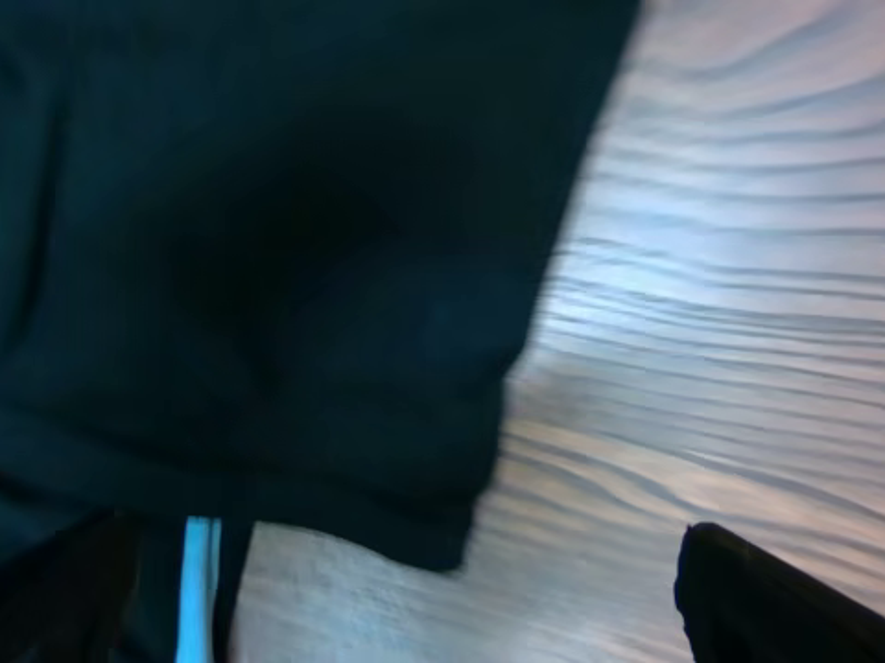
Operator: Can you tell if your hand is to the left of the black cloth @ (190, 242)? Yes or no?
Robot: no
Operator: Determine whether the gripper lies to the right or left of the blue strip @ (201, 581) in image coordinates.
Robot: right
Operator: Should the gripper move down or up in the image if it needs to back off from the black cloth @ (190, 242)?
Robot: down
